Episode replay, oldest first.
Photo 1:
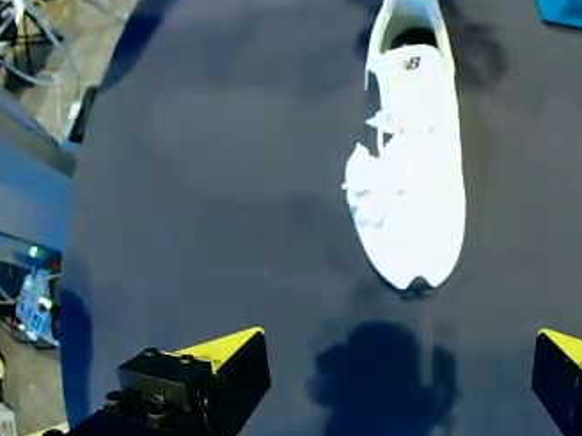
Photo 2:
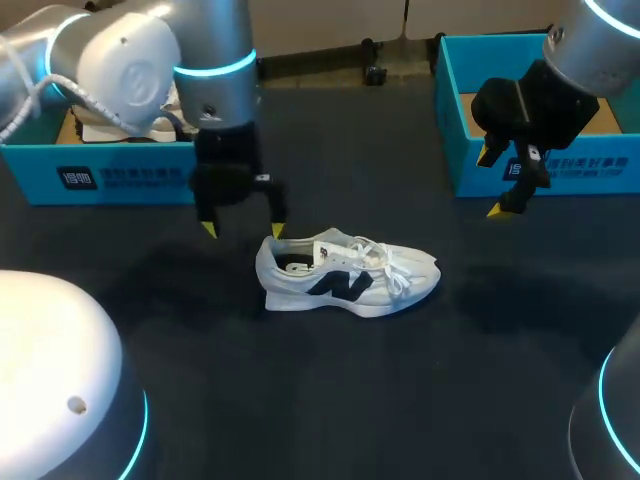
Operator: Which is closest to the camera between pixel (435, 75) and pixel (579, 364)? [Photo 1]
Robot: pixel (579, 364)
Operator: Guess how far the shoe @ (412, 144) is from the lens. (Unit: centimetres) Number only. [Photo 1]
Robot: 27.9
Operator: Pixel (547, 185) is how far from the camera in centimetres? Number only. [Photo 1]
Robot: 32.0
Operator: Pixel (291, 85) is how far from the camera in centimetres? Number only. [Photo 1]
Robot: 41.7
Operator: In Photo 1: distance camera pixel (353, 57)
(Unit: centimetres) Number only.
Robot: 40.7
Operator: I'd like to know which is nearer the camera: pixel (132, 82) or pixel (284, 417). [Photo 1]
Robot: pixel (284, 417)
